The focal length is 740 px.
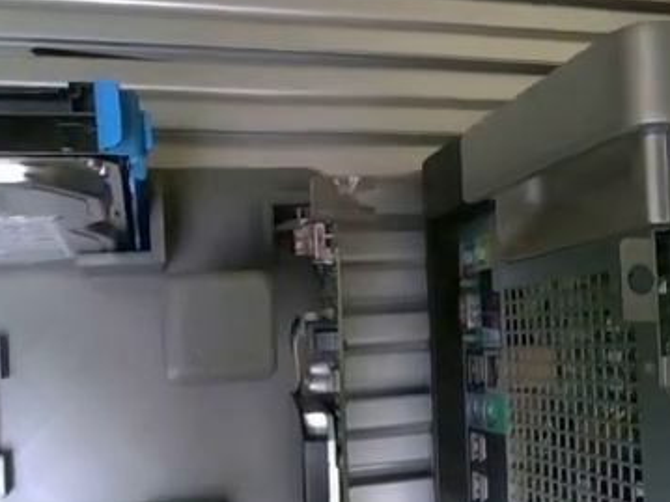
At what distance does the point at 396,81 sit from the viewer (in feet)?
1.216

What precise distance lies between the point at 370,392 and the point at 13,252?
0.167 m

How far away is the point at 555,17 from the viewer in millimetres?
400

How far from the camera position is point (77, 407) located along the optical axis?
30.3cm

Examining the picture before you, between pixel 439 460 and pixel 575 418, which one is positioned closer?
pixel 575 418

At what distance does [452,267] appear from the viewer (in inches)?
13.54

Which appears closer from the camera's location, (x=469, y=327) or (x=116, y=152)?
(x=116, y=152)

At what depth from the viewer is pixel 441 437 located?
0.333 metres

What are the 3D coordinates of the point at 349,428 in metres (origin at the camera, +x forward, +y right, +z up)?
(0.340, 0.007, -0.083)

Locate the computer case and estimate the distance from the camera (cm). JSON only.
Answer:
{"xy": [592, 439], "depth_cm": 24.1}

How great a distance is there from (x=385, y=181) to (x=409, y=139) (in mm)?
27

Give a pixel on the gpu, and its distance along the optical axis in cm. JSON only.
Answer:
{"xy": [333, 458], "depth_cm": 25.0}

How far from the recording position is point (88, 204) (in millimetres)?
202

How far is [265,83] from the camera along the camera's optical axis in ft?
1.158

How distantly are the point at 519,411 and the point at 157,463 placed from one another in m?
0.153

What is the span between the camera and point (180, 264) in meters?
0.324

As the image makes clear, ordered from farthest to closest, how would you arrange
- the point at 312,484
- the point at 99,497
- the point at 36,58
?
1. the point at 36,58
2. the point at 99,497
3. the point at 312,484

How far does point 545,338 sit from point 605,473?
0.179 feet

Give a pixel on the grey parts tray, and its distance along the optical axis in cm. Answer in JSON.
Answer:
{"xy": [77, 474], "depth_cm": 29.9}

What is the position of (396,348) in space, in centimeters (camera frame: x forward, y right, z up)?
(35.0, 2.9, -4.7)
